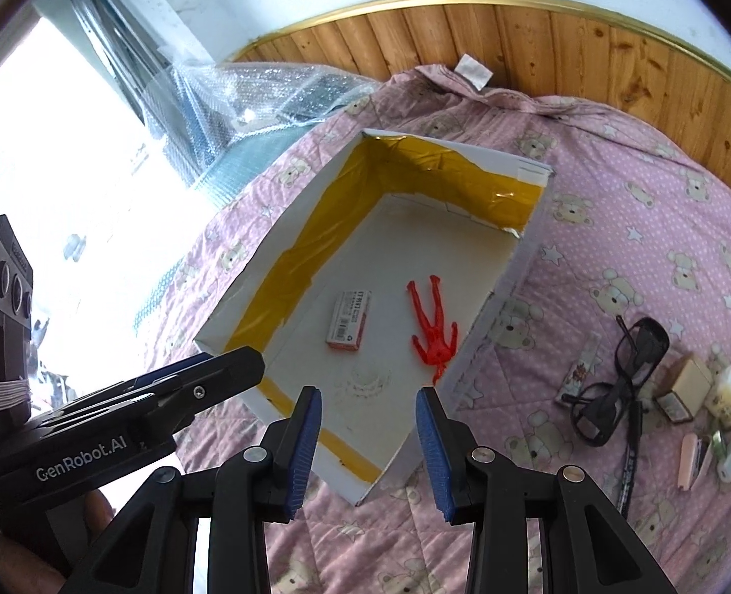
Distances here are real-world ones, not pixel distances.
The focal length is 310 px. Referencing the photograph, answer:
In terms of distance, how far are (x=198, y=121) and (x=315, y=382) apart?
37.99 inches

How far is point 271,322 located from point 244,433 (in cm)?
14.4

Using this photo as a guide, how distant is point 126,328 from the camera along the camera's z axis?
57.4 centimetres

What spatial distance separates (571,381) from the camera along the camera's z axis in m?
0.236

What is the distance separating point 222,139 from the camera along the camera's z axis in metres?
0.812

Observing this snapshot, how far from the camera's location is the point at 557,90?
352 millimetres

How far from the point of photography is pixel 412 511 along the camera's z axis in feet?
0.780

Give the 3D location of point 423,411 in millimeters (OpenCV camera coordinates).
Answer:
(21, 41, 106)

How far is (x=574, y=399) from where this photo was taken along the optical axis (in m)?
0.225

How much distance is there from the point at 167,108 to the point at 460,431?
43.91 inches

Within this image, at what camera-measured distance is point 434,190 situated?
36.0 centimetres

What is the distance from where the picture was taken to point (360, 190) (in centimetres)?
37.7

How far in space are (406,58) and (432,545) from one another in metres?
0.772

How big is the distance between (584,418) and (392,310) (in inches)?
9.07

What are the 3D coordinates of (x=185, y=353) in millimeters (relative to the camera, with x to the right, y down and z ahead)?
(-293, 88, 441)

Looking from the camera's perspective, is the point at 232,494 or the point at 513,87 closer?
the point at 232,494

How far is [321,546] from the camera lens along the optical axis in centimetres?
24.4

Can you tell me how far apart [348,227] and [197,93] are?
31.50 inches

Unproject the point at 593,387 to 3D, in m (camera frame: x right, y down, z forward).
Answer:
(0.219, 0.083, 0.229)

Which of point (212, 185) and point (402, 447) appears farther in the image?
point (212, 185)

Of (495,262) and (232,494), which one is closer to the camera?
(232,494)

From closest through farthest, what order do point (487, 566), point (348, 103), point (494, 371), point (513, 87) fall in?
point (487, 566), point (494, 371), point (513, 87), point (348, 103)

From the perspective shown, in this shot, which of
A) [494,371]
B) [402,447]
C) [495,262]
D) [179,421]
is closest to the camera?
[179,421]
